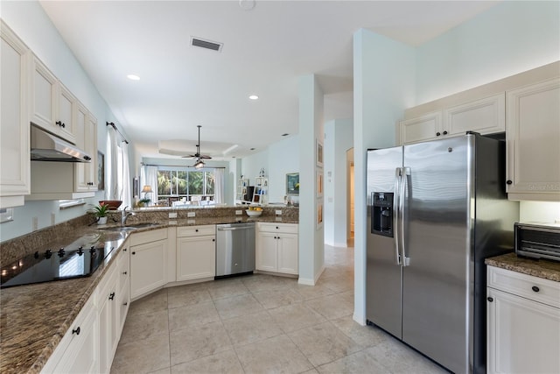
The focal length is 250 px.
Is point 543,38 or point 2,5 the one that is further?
point 543,38

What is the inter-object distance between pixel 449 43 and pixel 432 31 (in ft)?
0.69

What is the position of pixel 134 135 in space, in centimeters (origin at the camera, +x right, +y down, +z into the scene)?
(-407, -144, 703)

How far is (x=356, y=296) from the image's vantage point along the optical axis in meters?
2.58

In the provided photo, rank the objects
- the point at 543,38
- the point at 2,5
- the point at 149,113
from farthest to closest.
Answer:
the point at 149,113 > the point at 543,38 > the point at 2,5

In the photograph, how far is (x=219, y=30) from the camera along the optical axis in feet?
7.90

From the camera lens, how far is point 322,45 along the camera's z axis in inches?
107

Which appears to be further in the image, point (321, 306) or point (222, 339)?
point (321, 306)

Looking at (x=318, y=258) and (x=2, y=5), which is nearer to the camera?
(x=2, y=5)

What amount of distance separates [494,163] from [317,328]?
207 centimetres

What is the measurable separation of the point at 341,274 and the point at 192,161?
9.85 m

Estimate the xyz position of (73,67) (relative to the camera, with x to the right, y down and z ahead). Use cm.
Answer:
(-229, -133, 279)

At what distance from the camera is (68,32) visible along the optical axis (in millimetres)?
2387

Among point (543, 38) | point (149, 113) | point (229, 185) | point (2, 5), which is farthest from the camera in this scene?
point (229, 185)

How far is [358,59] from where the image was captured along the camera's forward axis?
2564 mm

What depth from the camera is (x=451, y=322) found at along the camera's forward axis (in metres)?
1.80

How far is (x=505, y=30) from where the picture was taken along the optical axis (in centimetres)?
217

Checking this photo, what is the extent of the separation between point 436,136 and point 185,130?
231 inches

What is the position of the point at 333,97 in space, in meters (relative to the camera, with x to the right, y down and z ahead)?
(0.93, -1.54, 4.34)

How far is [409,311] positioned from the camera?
2.09 m

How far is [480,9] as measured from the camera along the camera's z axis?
7.44 ft

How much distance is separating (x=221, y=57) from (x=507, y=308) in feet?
11.1

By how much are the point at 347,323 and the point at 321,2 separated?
2965 millimetres
